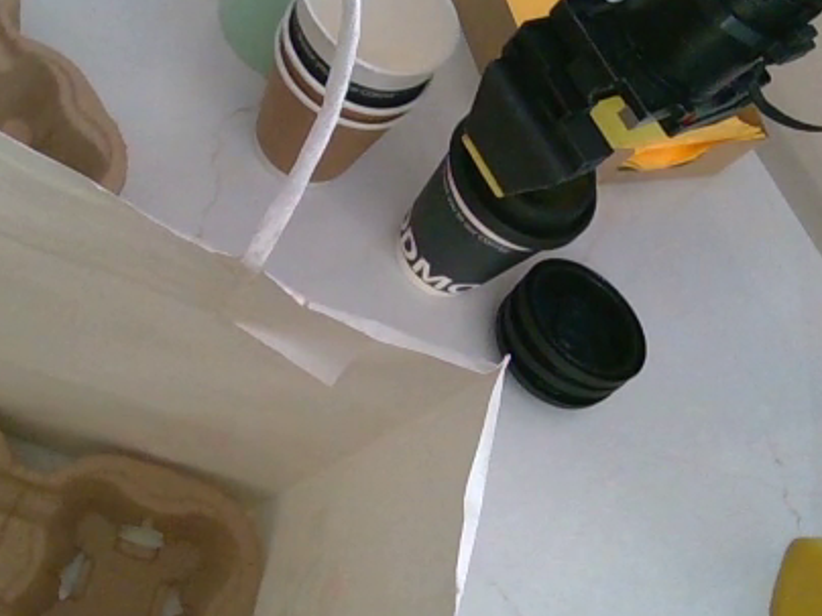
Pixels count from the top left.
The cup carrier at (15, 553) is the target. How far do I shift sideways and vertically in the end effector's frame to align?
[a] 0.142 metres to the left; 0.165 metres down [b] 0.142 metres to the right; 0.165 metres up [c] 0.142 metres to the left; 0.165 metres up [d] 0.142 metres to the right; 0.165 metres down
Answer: a
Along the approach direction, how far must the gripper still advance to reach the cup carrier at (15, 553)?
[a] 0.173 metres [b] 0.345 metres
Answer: a
